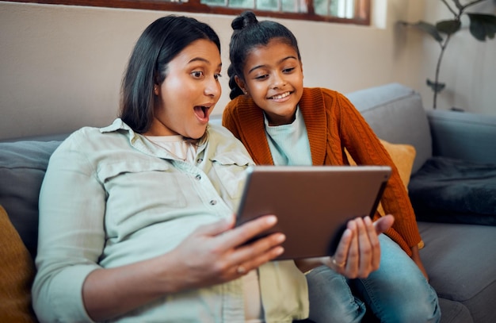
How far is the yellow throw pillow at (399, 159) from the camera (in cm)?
218.8
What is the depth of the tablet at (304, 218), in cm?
93.9
